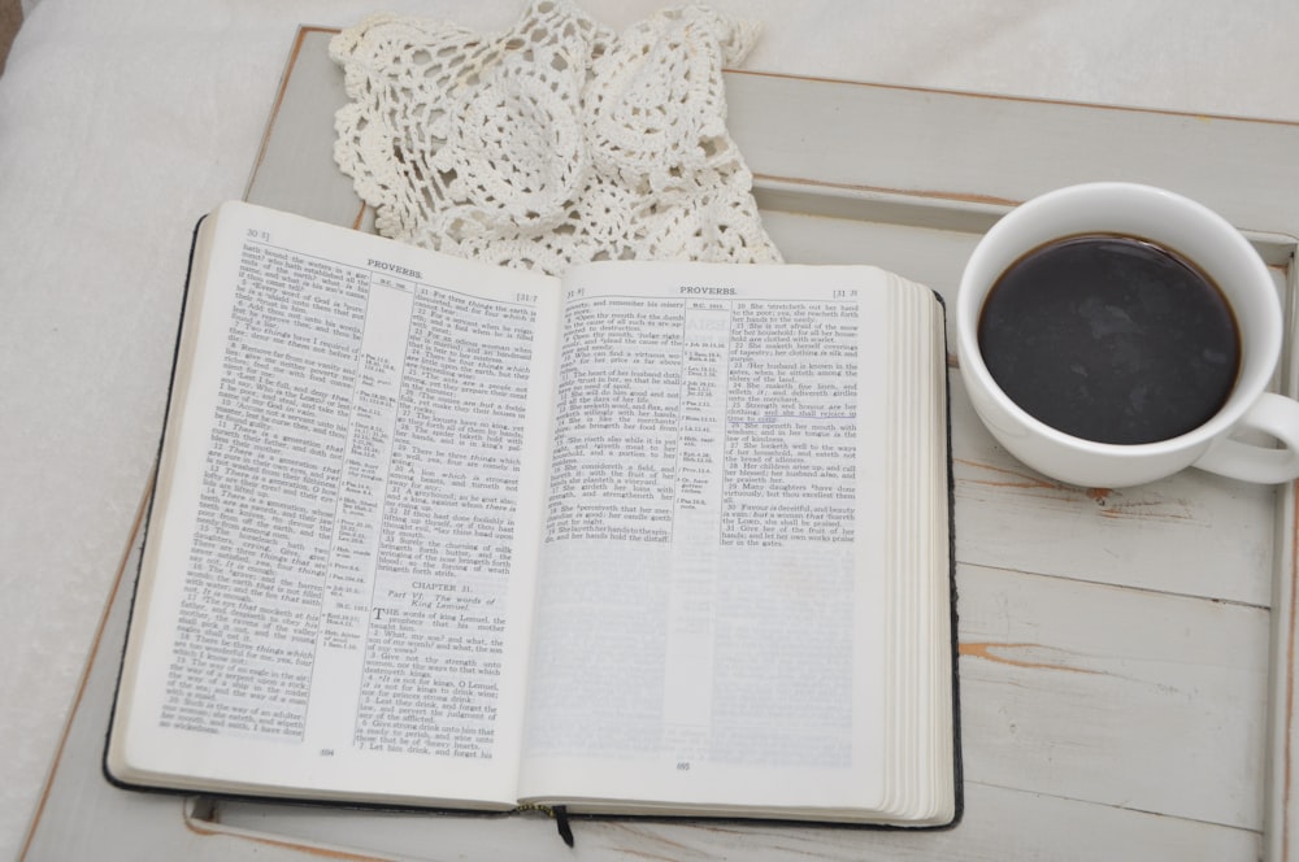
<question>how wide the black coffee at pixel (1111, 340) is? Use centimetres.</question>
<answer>It measures about 7.5 centimetres.</answer>
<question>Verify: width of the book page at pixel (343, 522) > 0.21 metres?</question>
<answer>no</answer>
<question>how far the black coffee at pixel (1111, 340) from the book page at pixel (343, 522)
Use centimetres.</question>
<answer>Around 23.0 centimetres, point to point.</answer>
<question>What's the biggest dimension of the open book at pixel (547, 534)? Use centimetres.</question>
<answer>Around 23.5 centimetres long.</answer>
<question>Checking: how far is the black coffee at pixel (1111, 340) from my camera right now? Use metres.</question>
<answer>Looks like 0.495 metres.</answer>
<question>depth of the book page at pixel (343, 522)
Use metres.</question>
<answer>0.511 metres, roughly.</answer>
